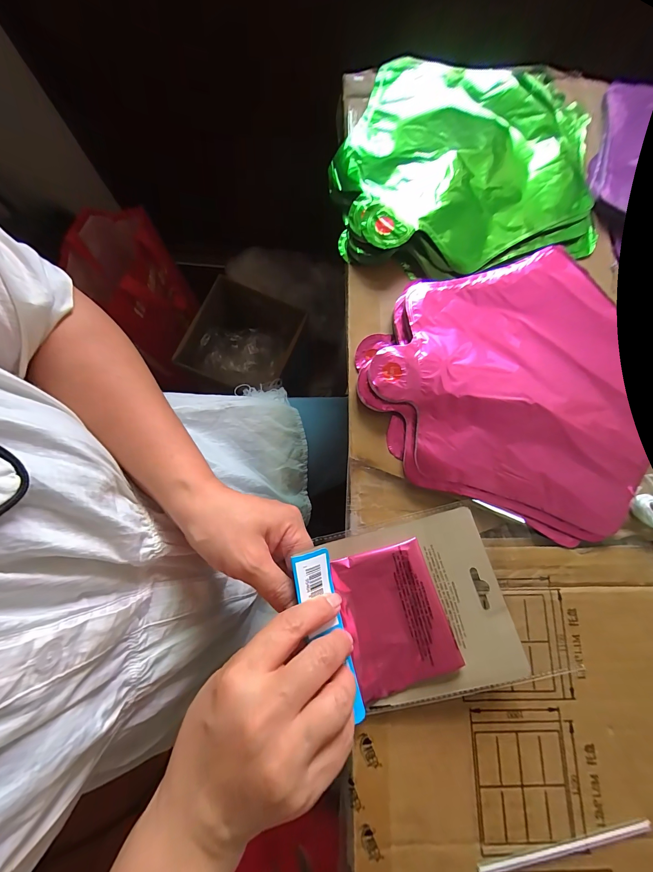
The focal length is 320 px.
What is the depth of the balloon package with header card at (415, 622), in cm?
22.9
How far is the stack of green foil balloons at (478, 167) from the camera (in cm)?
30.4
